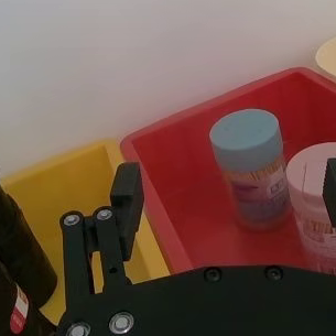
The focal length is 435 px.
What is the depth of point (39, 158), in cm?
35.3
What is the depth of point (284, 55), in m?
0.432
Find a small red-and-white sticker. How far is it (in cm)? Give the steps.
Pixel: (17, 305)
Edge pixels: (15, 333), (24, 293)
Size in pixels = √((24 − 15)² + (333 − 293)²) = 41 px
Actual size ≈ 1.8 cm
Depth = focal length × actual size / size in pixels = 435 × 1.8 / 41 = 19.1 cm
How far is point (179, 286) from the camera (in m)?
0.112
